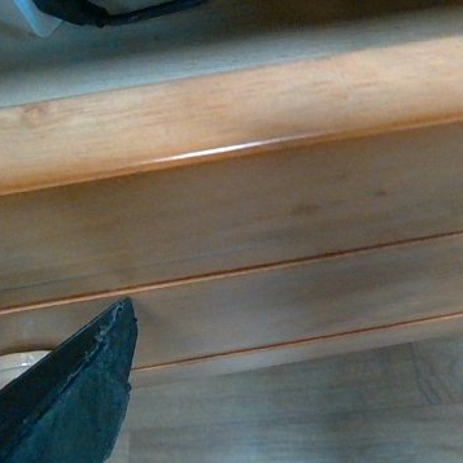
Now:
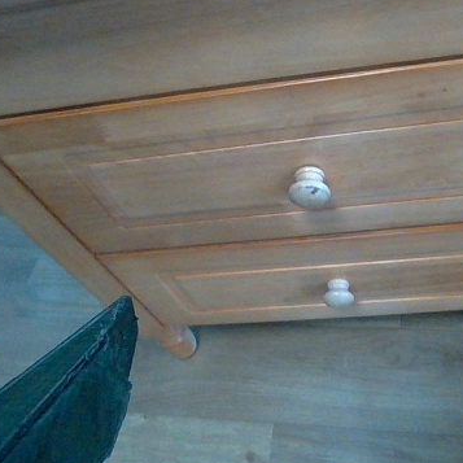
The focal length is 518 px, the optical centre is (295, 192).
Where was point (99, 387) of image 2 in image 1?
on the gripper
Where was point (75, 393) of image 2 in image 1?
on the gripper
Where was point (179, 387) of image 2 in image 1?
out of view
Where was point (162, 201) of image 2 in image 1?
out of view
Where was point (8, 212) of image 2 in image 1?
out of view
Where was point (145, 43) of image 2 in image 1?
out of view
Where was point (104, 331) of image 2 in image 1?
on the gripper
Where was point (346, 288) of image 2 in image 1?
hidden
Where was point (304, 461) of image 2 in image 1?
out of view
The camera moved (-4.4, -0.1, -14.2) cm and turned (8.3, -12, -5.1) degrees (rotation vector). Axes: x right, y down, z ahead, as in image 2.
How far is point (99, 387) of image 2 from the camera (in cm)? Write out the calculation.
In image 1: it moves with the camera, so can't triangulate
Estimated depth: about 8.3 cm
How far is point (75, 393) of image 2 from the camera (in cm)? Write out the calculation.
In image 1: it moves with the camera, so can't triangulate
Estimated depth: about 7.7 cm
